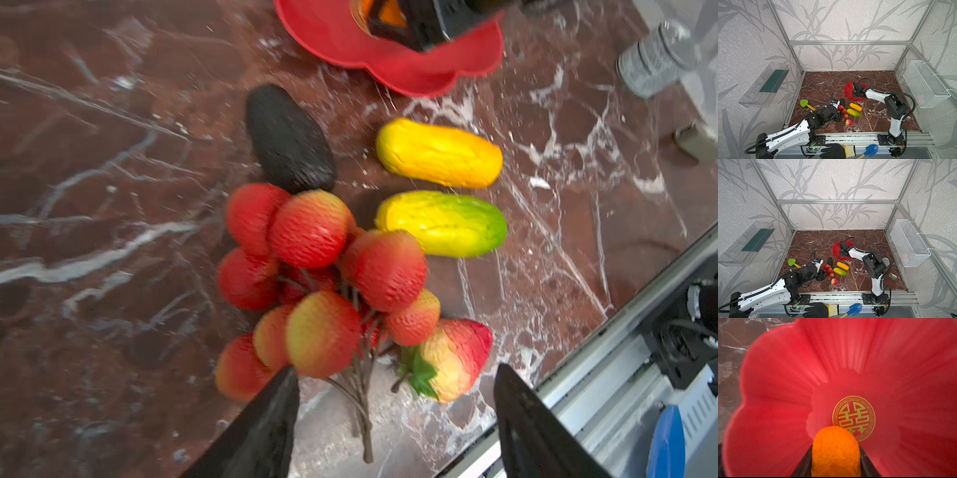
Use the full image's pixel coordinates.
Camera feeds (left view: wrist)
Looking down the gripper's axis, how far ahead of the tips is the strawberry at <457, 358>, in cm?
The strawberry at <457, 358> is 7.5cm ahead.
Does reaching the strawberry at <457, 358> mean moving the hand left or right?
Pretty sure it's right.
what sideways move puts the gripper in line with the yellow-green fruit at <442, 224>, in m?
Around 0.038m right.
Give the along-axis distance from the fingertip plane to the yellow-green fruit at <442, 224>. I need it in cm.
It's 13.5cm.
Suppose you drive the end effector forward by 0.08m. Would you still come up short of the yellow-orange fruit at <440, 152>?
yes
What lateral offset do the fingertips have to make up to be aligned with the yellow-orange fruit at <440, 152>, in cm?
4.1cm right or so.
